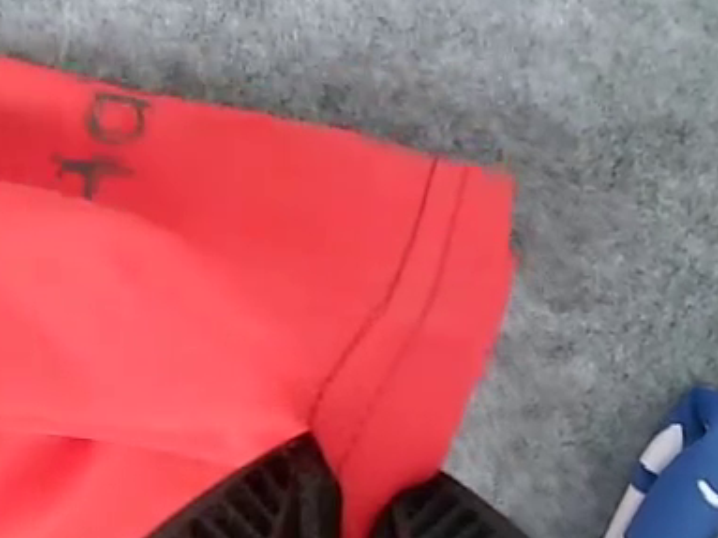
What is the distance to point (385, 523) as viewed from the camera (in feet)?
0.411

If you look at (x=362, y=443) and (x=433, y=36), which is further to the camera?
(x=433, y=36)

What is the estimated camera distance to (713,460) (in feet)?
0.652

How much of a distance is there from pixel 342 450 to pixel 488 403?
9.4cm

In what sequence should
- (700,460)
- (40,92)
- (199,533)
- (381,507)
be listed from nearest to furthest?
(199,533), (381,507), (40,92), (700,460)

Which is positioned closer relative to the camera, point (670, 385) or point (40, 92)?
point (40, 92)

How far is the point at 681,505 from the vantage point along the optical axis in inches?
7.93

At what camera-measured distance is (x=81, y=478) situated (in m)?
0.182

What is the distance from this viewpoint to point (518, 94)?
0.205 m

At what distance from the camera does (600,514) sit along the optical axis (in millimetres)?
225

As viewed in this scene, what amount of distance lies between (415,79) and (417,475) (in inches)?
4.19

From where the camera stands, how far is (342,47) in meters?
0.201

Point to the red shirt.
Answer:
(75,336)

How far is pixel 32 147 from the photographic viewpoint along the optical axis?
176mm

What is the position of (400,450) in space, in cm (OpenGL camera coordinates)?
(0.7, -2.9, -13.3)

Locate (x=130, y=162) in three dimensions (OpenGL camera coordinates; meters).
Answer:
(-0.046, 0.021, -0.175)

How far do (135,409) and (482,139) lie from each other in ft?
0.334

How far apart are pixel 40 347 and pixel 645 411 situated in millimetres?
149
